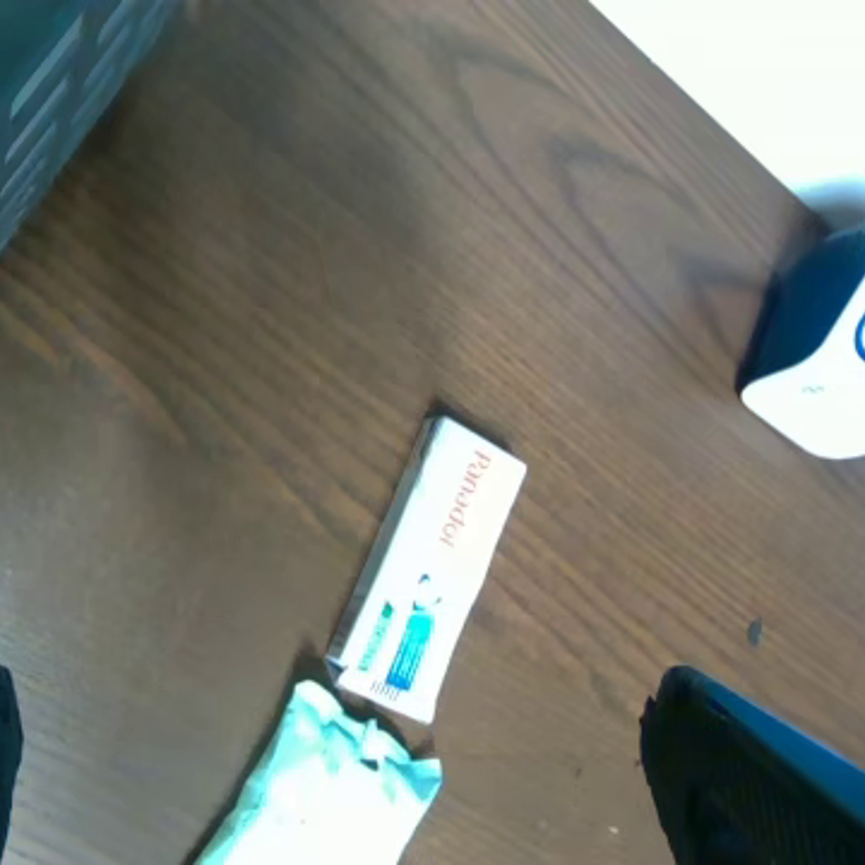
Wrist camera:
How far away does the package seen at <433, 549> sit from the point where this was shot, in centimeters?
35.2
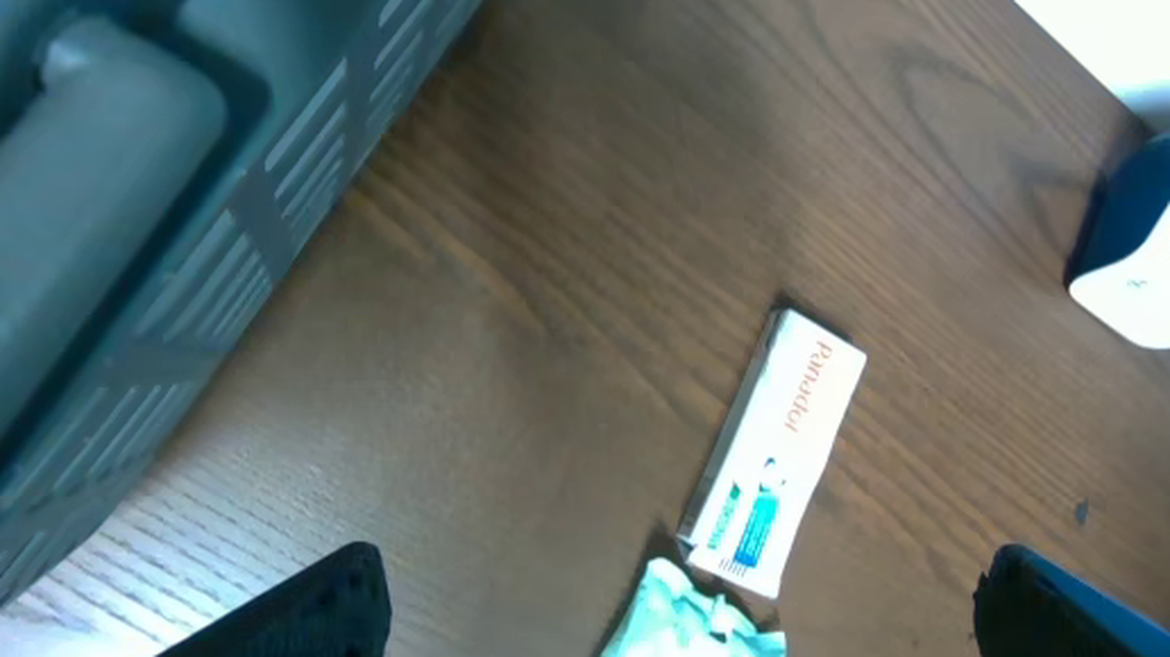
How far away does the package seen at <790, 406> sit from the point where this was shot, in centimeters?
35.5
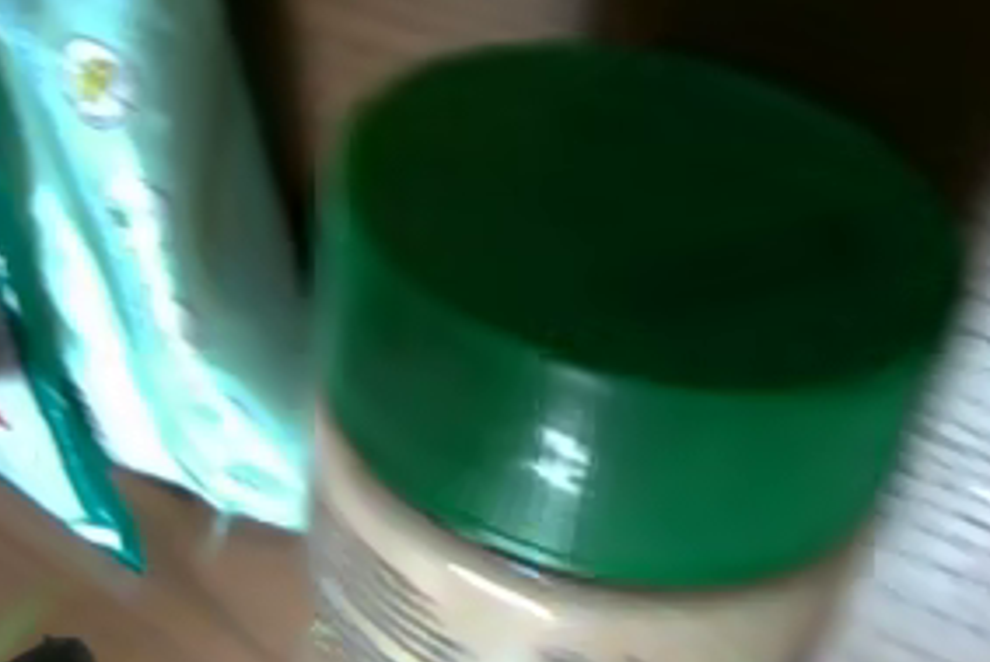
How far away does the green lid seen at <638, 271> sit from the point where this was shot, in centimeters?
10.3
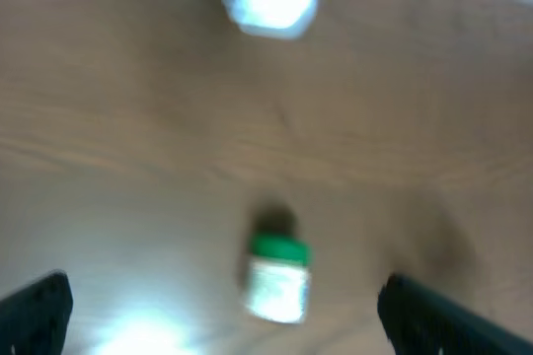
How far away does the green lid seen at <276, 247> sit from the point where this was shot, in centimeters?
35.4
